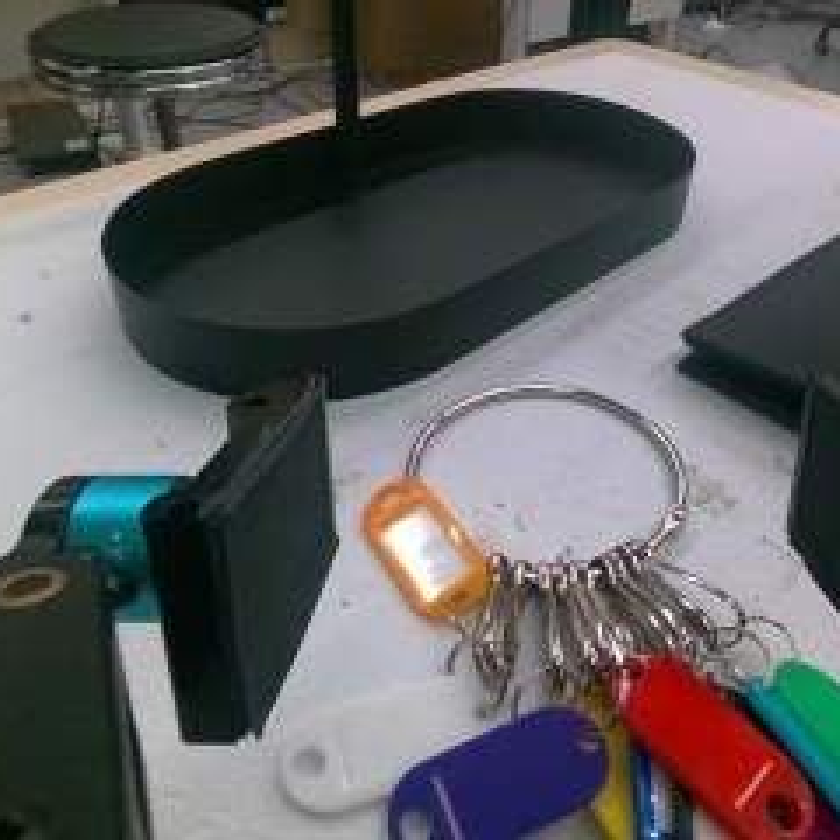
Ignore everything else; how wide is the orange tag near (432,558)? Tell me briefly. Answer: My estimate is 0.9 inches.
